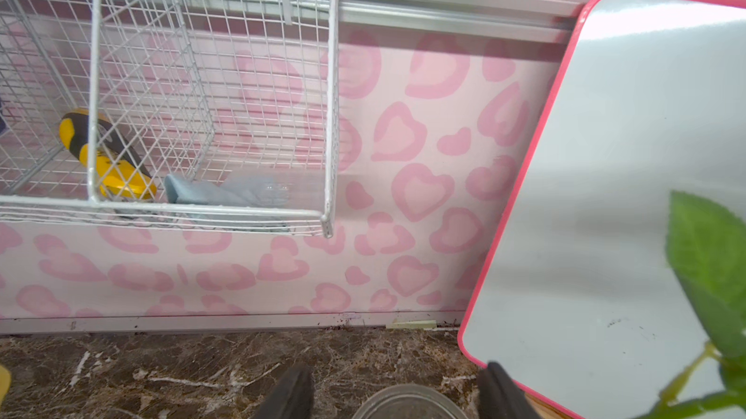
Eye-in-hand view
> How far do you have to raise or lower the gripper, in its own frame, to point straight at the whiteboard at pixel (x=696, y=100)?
4.8 centimeters up
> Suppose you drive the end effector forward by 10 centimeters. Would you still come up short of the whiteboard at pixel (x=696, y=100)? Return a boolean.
true
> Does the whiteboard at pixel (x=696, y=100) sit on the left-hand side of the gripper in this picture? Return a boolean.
false
